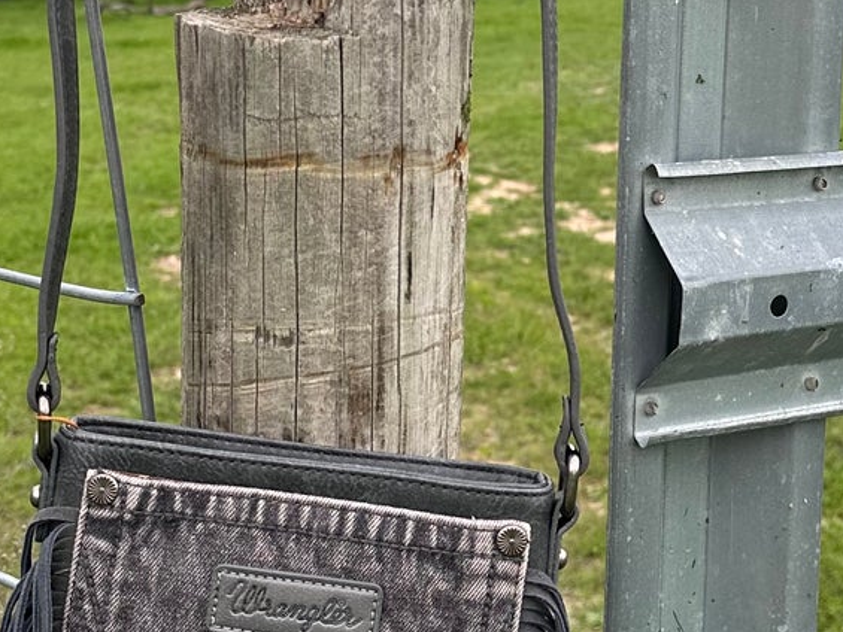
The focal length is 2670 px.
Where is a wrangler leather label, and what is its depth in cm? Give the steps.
Location: (293, 607)
Edges: (209, 598), (376, 619)
Apparent size = sqrt((376 - 209)**2 + (619 - 598)**2) = 168 px
Actual size ~ 5.9 cm
Distance = focal length * actual size / apparent size = 2670 * 5.9 / 168 = 93.8 cm
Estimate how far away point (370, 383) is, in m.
0.994
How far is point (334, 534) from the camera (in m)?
0.940
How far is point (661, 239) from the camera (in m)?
0.964
